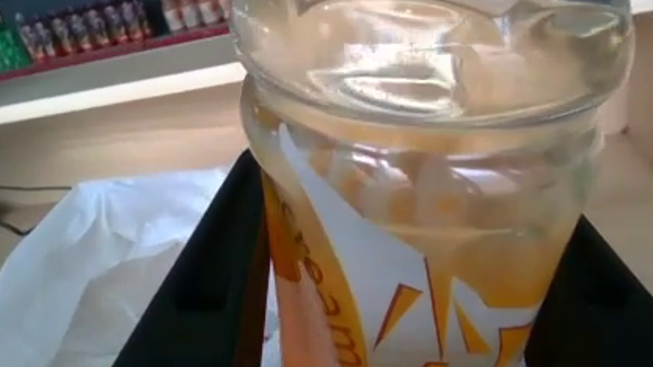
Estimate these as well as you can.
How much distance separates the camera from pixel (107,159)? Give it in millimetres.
683 mm.
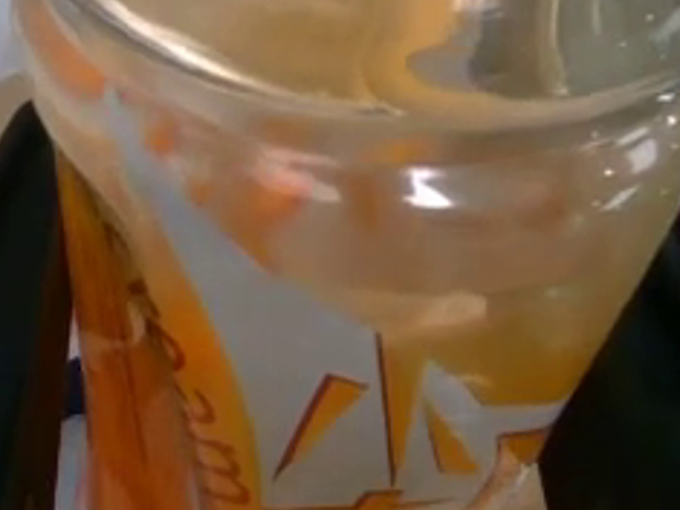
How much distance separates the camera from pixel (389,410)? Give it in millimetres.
86 mm.
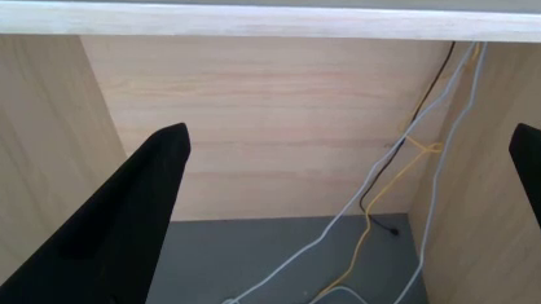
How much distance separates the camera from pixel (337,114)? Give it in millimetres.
929 mm.
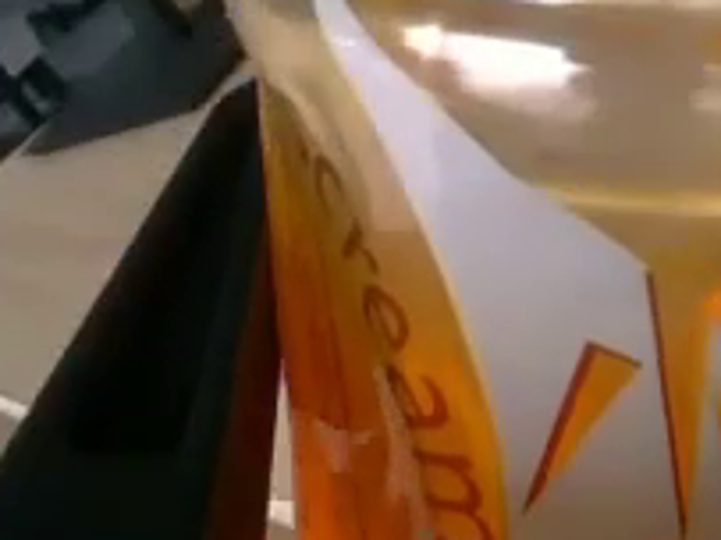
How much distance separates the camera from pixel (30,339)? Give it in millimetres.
771 mm.
